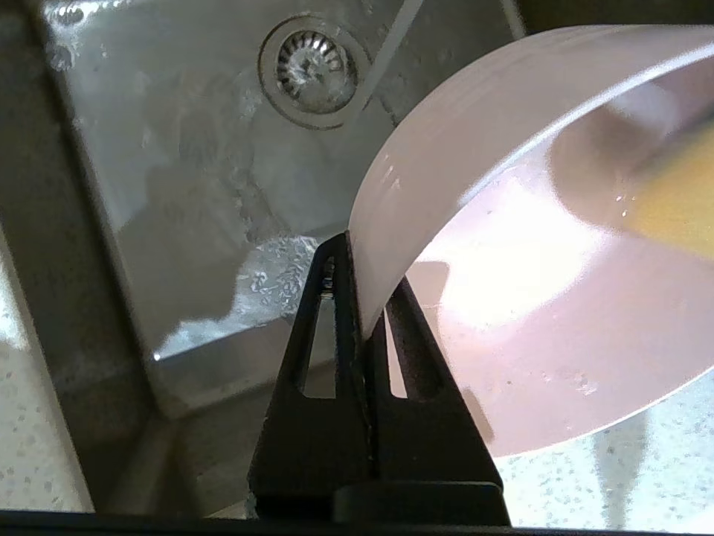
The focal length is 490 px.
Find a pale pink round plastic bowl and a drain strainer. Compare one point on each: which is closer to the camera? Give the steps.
Pale pink round plastic bowl: pixel (584, 317), depth ~ 18.1 cm
Drain strainer: pixel (313, 58), depth ~ 48.5 cm
Compare the depths: 18.1 < 48.5
Closer to the camera: pale pink round plastic bowl
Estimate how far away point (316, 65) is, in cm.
48.6
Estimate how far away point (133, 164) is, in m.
0.438
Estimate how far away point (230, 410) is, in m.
0.410
